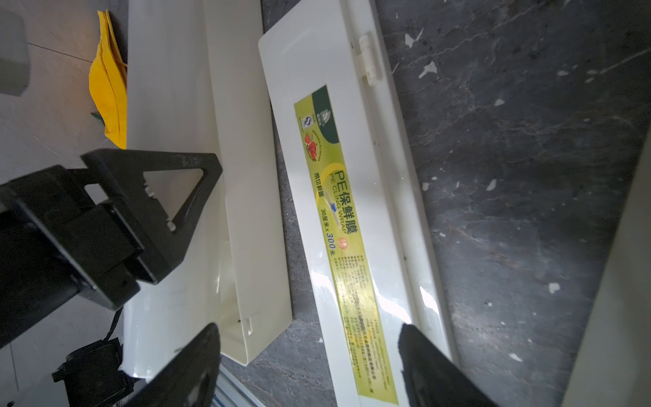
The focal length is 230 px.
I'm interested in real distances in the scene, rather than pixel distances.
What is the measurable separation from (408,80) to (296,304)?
0.216m

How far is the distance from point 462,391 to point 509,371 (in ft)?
0.425

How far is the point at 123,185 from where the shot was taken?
121mm

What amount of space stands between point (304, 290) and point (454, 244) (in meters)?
0.144

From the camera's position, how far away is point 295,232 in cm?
23.3

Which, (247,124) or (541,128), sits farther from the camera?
(247,124)

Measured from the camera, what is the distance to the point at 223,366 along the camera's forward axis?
33.5cm

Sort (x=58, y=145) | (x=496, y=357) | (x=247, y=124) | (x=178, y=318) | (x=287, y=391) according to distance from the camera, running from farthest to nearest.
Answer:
(x=58, y=145), (x=287, y=391), (x=247, y=124), (x=178, y=318), (x=496, y=357)

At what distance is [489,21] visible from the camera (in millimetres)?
134

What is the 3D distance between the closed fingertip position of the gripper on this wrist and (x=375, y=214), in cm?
8.1

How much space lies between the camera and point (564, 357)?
0.129 metres

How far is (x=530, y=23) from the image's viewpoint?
0.407 feet

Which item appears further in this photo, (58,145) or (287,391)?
(58,145)

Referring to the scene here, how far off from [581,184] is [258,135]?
0.226 m

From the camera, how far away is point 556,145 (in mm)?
123

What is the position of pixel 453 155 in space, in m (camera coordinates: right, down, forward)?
(0.090, -0.030, 0.150)

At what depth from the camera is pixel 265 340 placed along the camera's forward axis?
21.1 centimetres

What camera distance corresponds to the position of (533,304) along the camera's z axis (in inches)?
5.30

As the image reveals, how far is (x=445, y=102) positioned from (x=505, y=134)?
39mm

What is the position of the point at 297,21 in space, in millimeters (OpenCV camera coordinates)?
(-14, -125, 168)

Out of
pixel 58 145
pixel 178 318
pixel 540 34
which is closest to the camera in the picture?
pixel 540 34

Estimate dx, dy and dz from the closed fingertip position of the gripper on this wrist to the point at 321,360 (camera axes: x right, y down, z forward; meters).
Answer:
(0.004, 0.096, 0.134)

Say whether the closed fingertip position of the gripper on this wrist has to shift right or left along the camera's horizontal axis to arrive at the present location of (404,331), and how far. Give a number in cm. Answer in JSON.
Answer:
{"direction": "right", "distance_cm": 3.4}

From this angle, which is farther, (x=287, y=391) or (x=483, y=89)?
(x=287, y=391)

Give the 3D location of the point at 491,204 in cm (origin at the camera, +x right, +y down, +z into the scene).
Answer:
(10.9, 0.0, 14.1)

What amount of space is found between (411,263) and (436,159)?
0.068 meters

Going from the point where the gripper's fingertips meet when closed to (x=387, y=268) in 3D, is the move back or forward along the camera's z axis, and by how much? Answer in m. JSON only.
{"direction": "forward", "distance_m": 0.056}
